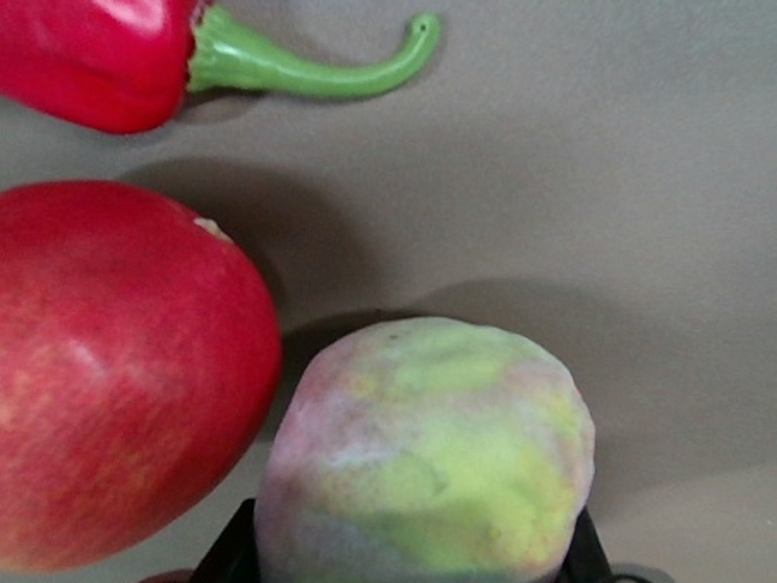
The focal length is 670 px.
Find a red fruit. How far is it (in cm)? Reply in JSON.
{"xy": [93, 343], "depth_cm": 10.8}
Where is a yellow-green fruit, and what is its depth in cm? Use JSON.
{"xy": [424, 492], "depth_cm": 11.2}
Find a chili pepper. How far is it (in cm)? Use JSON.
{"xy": [62, 9], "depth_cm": 11.7}
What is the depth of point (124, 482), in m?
0.114
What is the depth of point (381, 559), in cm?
11.2
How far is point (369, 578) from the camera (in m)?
0.113
